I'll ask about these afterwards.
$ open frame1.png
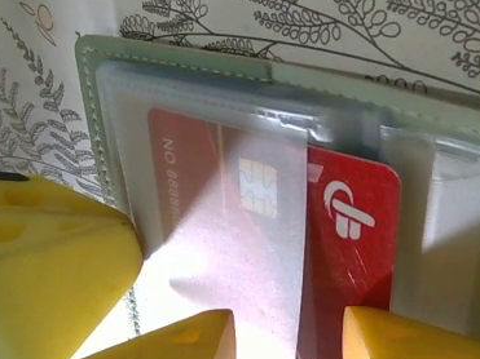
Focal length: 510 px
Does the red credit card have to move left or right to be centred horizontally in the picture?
left
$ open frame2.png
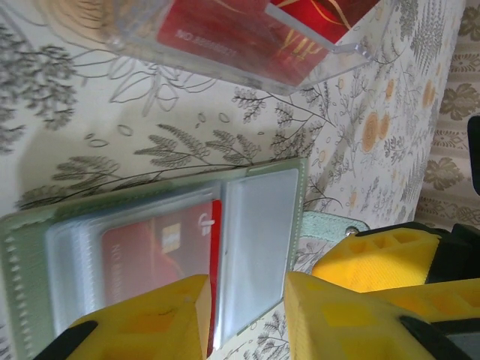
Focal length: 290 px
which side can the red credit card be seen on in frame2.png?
left
